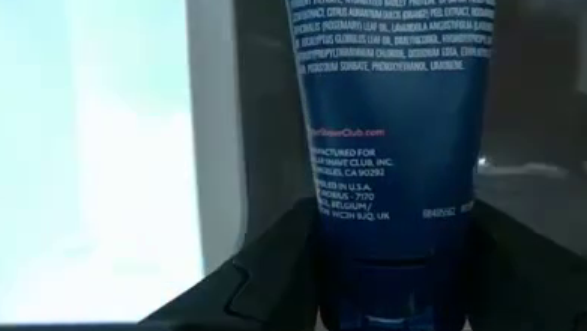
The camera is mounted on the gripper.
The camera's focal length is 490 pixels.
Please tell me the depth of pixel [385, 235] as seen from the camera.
Maybe 0.086 m.

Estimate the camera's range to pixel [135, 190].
0.228 m or so.

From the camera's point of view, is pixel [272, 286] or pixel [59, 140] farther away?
I'd go with pixel [59, 140].

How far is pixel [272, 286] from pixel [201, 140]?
~0.145 m

